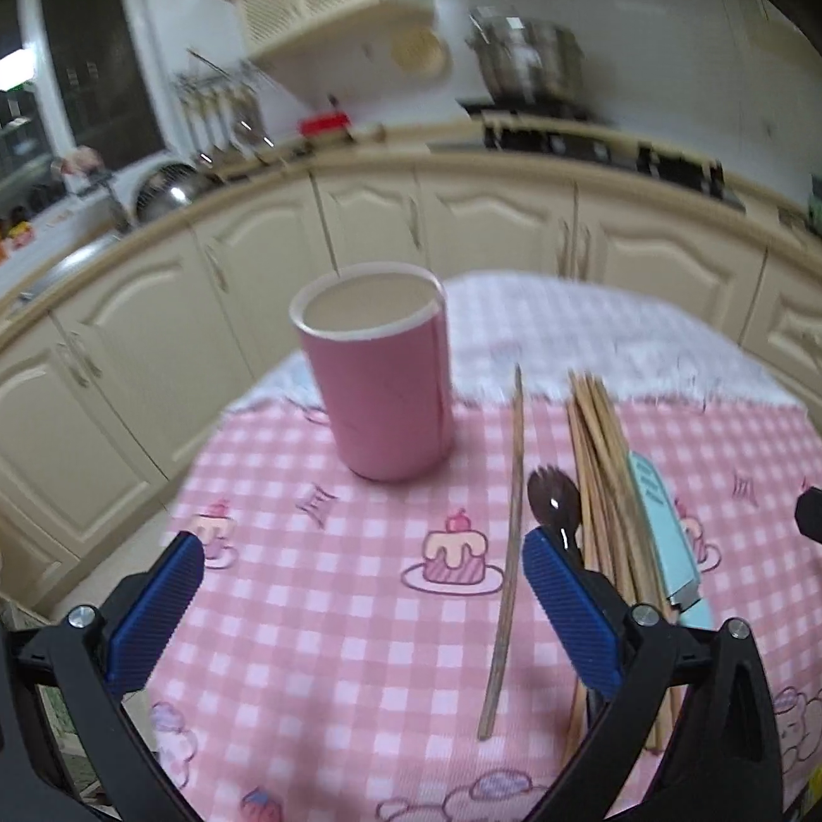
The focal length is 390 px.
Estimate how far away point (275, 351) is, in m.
1.27
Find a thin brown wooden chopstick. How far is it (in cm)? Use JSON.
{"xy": [497, 672], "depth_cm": 15.1}
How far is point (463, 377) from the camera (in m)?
0.30
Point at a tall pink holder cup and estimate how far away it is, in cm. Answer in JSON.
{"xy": [395, 412], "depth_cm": 20.4}
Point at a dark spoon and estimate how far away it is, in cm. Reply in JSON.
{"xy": [553, 495], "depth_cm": 21.0}
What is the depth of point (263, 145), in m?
1.35
